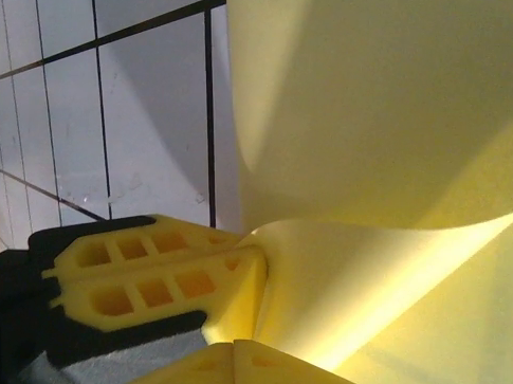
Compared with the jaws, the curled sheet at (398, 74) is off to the right.
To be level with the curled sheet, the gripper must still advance 3.1 centimetres.
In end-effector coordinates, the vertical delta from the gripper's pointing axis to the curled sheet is 5.8 centimetres up.
